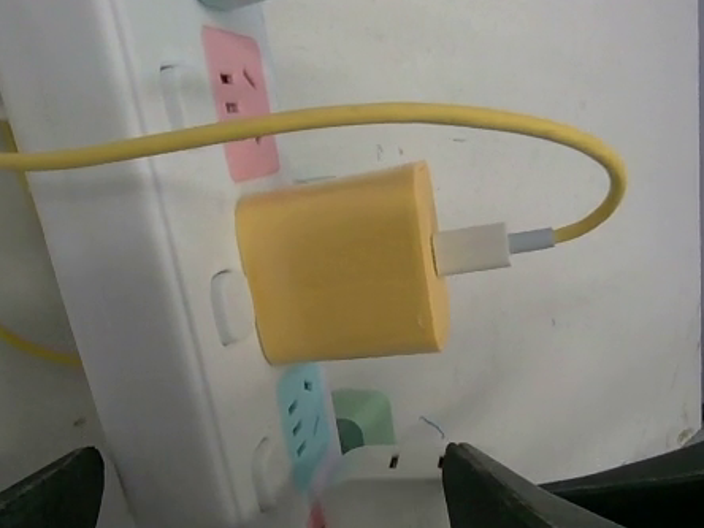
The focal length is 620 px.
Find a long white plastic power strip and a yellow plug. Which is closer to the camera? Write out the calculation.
Long white plastic power strip: pixel (99, 54), depth ~ 11.1 cm
Yellow plug: pixel (338, 260), depth ~ 13.2 cm
Depths: 11.1 < 13.2
Closer: long white plastic power strip
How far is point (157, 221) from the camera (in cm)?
11.6
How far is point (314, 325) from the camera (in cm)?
13.9
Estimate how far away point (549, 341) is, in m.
0.389
